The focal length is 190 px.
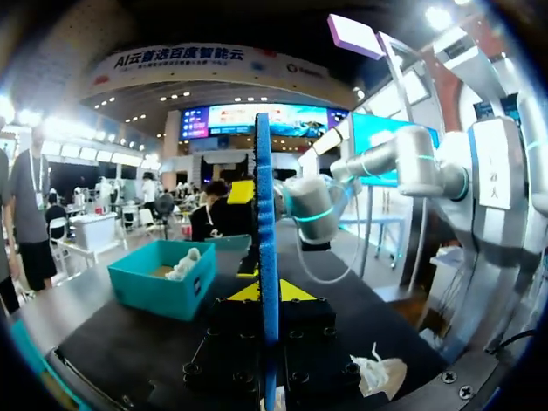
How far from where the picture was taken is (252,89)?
5057mm

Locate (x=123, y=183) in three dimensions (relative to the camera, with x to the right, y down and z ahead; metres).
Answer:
(-4.719, -0.723, 4.356)

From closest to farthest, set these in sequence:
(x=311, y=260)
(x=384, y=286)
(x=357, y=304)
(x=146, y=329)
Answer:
(x=146, y=329), (x=357, y=304), (x=311, y=260), (x=384, y=286)

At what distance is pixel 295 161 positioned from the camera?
240.79 inches

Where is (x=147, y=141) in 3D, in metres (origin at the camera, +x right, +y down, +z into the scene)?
(-4.683, -2.411, 5.424)

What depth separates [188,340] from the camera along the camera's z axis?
0.337 m

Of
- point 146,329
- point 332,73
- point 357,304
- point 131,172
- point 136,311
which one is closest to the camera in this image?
point 146,329

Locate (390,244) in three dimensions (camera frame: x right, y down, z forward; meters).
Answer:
(2.148, 0.709, 2.864)

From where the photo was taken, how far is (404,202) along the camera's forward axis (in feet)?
8.983

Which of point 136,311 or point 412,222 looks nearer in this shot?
point 136,311

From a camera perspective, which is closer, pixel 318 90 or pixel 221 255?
pixel 221 255

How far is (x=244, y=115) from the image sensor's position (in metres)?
5.829

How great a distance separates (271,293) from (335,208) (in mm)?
413

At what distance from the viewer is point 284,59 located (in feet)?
13.812

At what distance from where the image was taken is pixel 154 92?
13.547 feet

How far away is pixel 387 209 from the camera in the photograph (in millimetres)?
3304

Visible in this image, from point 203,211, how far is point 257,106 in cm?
547.5

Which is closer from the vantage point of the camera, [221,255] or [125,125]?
[221,255]

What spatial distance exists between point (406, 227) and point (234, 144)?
5.699m

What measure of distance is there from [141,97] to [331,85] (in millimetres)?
6078

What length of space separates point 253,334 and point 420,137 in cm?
50.4

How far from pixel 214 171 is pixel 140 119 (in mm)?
3828

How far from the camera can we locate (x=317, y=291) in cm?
63.4
